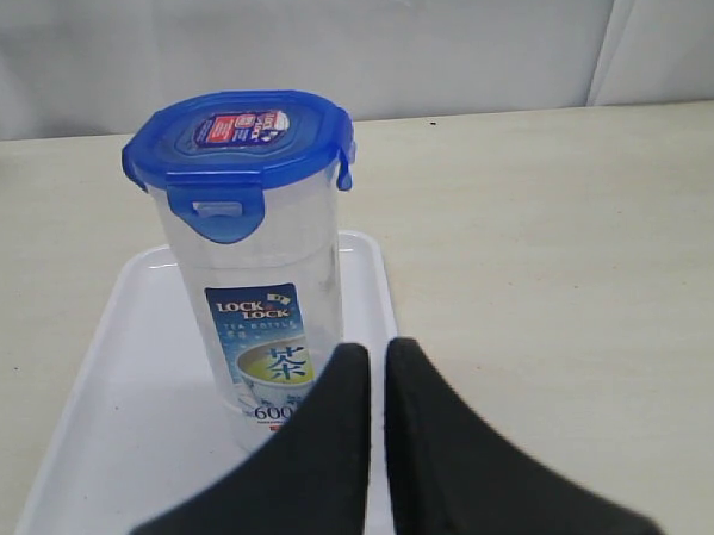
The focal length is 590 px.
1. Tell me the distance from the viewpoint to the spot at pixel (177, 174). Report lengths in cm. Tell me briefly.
Roughly 19.3 cm.
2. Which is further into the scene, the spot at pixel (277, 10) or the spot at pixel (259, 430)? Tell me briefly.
Farther: the spot at pixel (277, 10)
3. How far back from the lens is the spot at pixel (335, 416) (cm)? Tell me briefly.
About 8.5 cm from the camera.
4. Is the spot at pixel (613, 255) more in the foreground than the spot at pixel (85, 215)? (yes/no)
yes
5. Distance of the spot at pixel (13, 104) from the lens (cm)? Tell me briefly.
Its depth is about 65.3 cm.
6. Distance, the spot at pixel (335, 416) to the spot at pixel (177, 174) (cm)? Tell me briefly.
Around 13.2 cm.
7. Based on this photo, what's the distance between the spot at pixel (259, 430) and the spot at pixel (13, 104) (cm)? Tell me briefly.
Somewhere around 55.6 cm.
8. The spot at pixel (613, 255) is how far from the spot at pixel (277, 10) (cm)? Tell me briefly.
Just about 40.6 cm.
